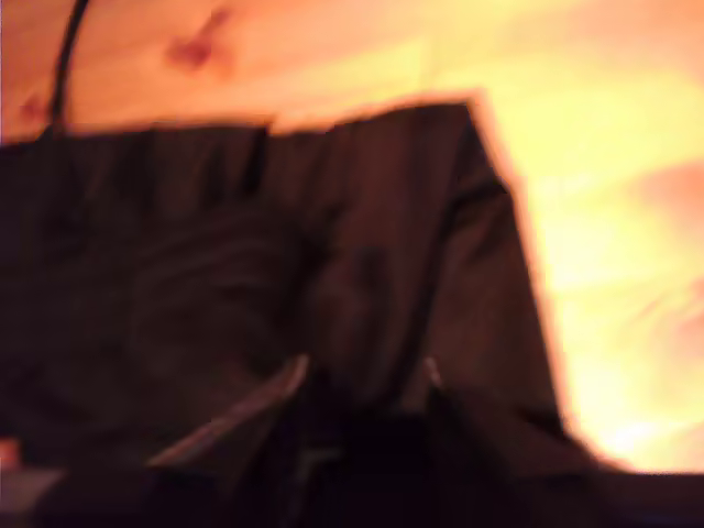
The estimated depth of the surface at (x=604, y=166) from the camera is 212 millimeters.
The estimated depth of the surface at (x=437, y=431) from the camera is 117 millimeters.
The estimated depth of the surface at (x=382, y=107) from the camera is 258 millimeters.
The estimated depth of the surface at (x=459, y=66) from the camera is 250 millimeters.
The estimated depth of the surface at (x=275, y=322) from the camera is 246 millimeters.
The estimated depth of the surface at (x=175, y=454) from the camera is 83 millimeters.
